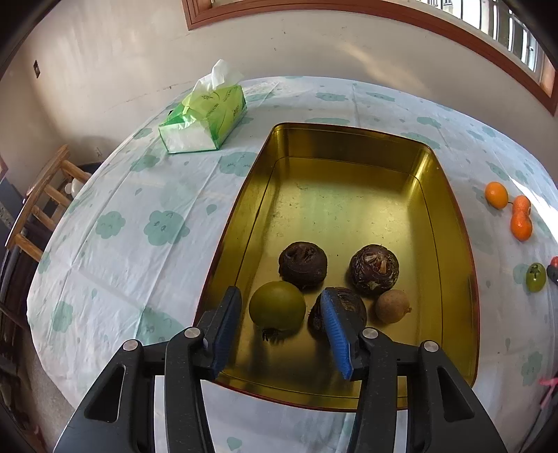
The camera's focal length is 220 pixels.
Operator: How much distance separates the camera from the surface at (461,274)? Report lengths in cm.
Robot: Approx. 11.5 centimeters
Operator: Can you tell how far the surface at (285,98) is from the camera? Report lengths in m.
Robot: Approx. 0.360 meters
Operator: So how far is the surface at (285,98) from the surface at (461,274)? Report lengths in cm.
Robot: Approx. 40.8 centimeters
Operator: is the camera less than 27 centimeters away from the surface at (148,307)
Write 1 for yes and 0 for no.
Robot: 1
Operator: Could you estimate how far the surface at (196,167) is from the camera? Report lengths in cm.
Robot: Approx. 25.7 centimeters
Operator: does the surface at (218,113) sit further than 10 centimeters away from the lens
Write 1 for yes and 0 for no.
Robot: 1
